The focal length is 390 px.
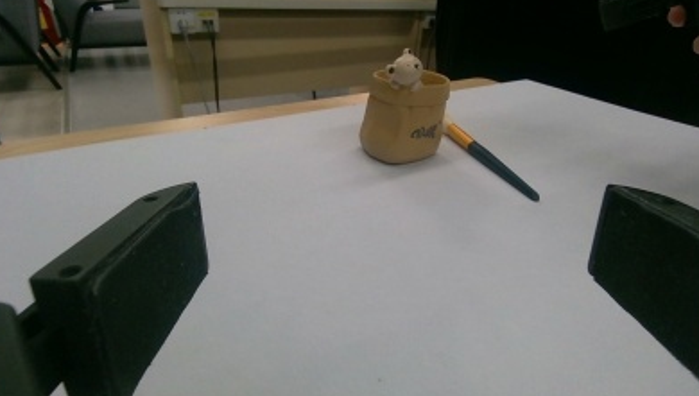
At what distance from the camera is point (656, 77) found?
73.6 centimetres

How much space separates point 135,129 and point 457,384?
453mm

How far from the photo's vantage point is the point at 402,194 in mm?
336

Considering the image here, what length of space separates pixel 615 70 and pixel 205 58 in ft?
4.436

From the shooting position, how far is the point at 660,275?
70 millimetres

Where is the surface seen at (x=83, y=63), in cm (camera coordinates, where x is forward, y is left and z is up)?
(325.1, 222.3, 112.5)

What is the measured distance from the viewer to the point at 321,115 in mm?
493

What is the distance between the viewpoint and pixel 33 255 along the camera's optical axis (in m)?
0.247

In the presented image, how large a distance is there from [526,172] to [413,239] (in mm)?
175

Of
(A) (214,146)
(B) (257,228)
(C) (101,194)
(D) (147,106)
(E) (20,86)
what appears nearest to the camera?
(B) (257,228)

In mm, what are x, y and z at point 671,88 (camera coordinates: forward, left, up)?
(715, -609, 207)

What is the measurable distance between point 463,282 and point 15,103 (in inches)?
120.49

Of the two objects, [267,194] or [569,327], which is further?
[267,194]

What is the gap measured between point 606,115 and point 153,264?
648mm

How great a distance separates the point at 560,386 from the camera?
187 mm

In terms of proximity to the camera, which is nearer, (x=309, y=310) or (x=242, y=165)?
(x=309, y=310)

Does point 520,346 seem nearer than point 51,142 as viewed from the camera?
Yes

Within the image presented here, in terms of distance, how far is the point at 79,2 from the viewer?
118.47 inches

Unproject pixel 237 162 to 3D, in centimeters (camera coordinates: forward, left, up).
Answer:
(37.1, 10.6, 3.4)

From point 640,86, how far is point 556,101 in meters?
0.313

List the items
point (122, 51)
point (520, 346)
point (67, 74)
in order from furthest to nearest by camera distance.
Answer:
point (122, 51), point (67, 74), point (520, 346)

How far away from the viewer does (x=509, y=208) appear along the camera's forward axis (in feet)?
1.062

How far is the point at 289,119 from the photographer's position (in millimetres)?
474
